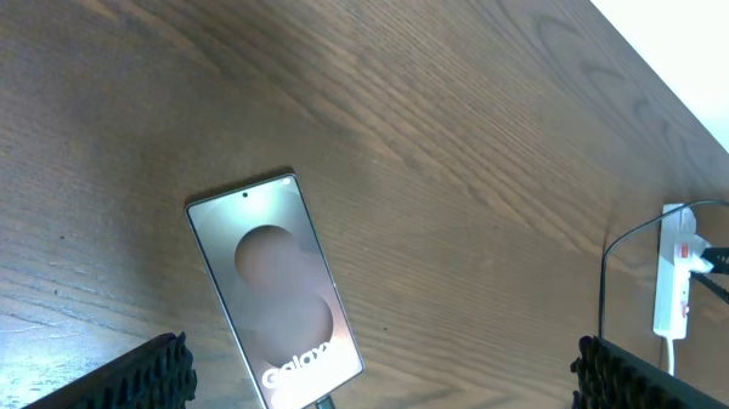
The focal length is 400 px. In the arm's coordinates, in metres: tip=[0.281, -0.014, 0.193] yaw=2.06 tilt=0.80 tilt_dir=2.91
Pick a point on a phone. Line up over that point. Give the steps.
Phone: at (252, 226)
Where the gripper would land: (218, 295)
Gap right in the image ~ 0.018 m
Gap up in the image ~ 0.047 m
Image right, in the arm's axes = (cos(yaw), sin(yaw)) = (cos(2.06), sin(2.06)) = (-0.470, 0.883)
Image up, in the arm's axes = (-sin(yaw), cos(yaw)) = (-0.883, -0.470)
Move = gap right * image right + gap up * image up = 0.018 * (-0.470, 0.883) + 0.047 * (-0.883, -0.470) = (-0.050, -0.006) m
New position = tip + move = (0.281, -0.014) + (-0.050, -0.006) = (0.231, -0.020) m
Distance to move = sqrt((-0.050)**2 + (-0.006)**2) = 0.050 m
Lined up before the move (within 0.02 m)? 0.050 >= 0.02, so no
